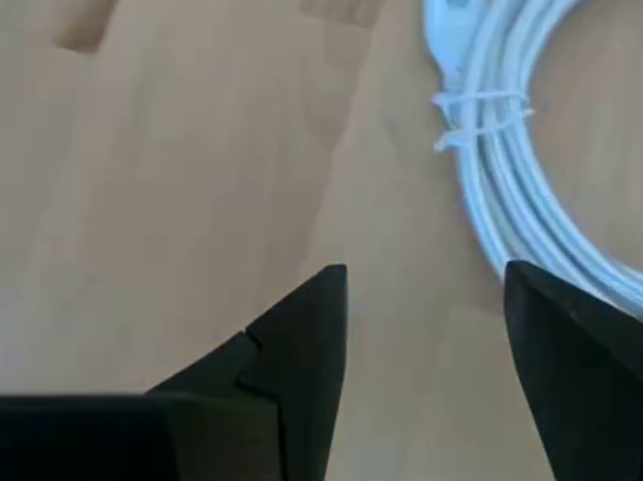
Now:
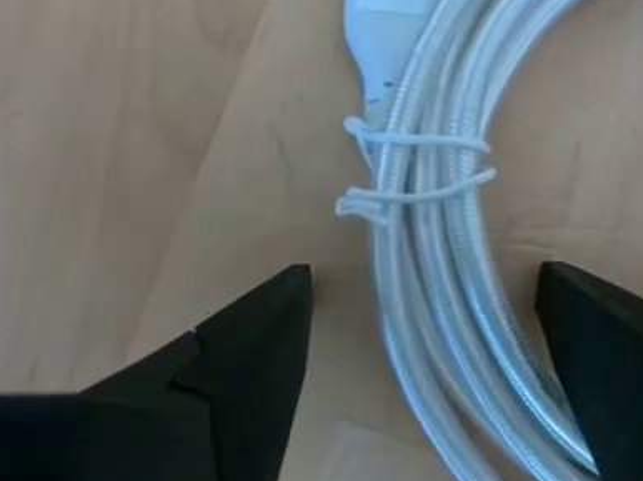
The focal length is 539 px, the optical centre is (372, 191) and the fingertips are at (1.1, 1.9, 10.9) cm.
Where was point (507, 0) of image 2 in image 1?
[529, 6]
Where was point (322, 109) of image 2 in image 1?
[415, 98]
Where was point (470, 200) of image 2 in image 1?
[520, 129]
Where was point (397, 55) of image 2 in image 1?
[461, 52]
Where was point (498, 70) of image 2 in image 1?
[529, 49]
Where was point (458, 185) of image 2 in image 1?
[511, 119]
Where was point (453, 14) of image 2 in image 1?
[498, 13]
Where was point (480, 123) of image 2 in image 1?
[521, 81]
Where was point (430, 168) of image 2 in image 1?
[492, 113]
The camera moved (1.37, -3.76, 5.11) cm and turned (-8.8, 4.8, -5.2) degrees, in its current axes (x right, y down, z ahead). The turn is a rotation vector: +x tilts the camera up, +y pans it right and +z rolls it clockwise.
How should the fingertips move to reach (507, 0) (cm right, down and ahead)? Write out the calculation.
In image 1: (529, 6)
Lens distortion: small
Corrected for the turn = (529, 6) rotated by (8.8, -4.8, 5.2) degrees = (510, -73)
Parallax in y = -73 − 0 = -73 px
Pixels from centre = -73 − 191 = -264 px
Depth = (focal length × move down − pixels from centre × move ahead) ÷ parallax = (539 × (-3.76) − (-264) × 5.11) ÷ (-73) = (-2026.64 − (-1349.04)) ÷ (-73) = -677.6 ÷ (-73) = 9.3 cm
Right of the camera = (x − centre x) × depth ÷ focal length = (507 − 372) × 9.3 ÷ 539 = 2.3 cm
Down from the camera = (y − centre y) × depth ÷ focal length = (0 − 191) × 9.3 ÷ 539 = -3.3 cm
From the fingertips = (right, down, depth) − fingertips = (2.3, -3.3, 9.3) − (1.1, 1.9, 10.9) = (1.2, -5.2, -1.6) cm
Between the fingers? no
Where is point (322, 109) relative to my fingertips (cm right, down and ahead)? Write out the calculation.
In image 1: (415, 98)
Lens distortion: small
Corrected for the turn = (415, 98) rotated by (8.8, -4.8, 5.2) degrees = (383, 13)
Parallax in y = 13 − 109 = -96 px
Pixels from centre = 13 − 191 = -178 px
Depth = (focal length × move down − pixels from centre × move ahead) ÷ parallax = (539 × (-3.76) − (-178) × 5.11) ÷ (-96) = (-2026.64 − (-909.58)) ÷ (-96) = -1117.06 ÷ (-96) = 11.6 cm
Right of the camera = (x − centre x) × depth ÷ focal length = (322 − 372) × 11.6 ÷ 539 = -1.1 cm
Down from the camera = (y − centre y) × depth ÷ focal length = (109 − 191) × 11.6 ÷ 539 = -1.8 cm
From the fingertips = (right, down, depth) − fingertips = (-1.1, -1.8, 11.6) − (1.1, 1.9, 10.9) = (-2.2, -3.7, 0.7) cm
Between the fingers? no
